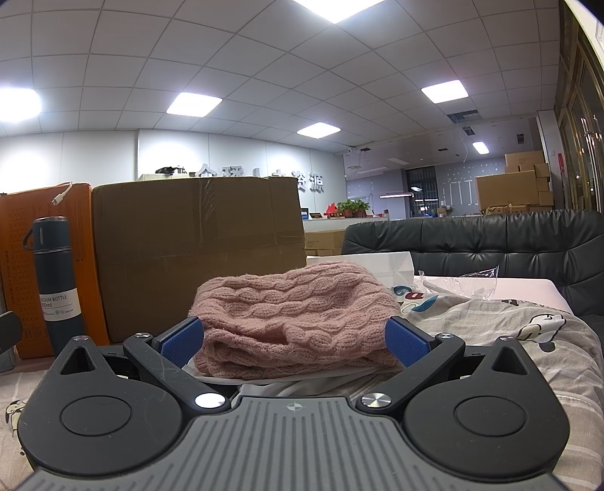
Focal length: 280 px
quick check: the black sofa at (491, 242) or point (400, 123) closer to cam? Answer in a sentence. The closer one is the black sofa at (491, 242).
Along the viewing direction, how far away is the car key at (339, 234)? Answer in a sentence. This photo doesn't show any car key.
